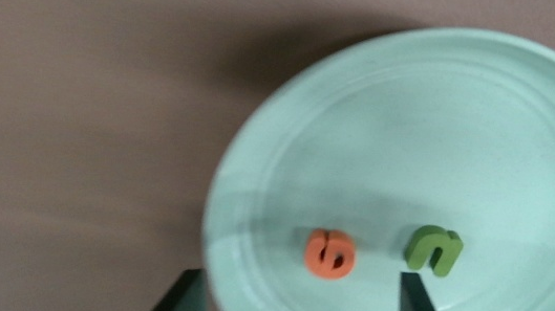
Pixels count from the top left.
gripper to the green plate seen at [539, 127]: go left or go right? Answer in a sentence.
In this image, the green plate sits on the gripper's right.
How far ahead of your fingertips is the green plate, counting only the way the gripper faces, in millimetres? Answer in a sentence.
Ignoring sideways offset, the green plate is ahead of the fingertips along the gripper's axis by 28 millimetres.
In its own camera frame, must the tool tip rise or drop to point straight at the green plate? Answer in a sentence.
For the jaws to point directly at the green plate, the camera frame direction is up.
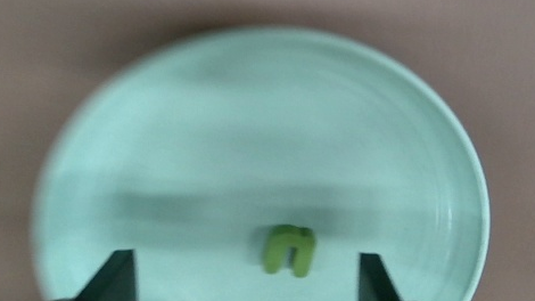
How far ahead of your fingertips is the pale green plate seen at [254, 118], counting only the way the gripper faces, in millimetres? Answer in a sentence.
Ignoring sideways offset, the pale green plate seen at [254, 118] is ahead of the fingertips along the gripper's axis by 43 millimetres.
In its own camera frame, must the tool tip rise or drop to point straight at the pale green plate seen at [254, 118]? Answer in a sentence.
For the jaws to point directly at the pale green plate seen at [254, 118], the camera frame direction is up.
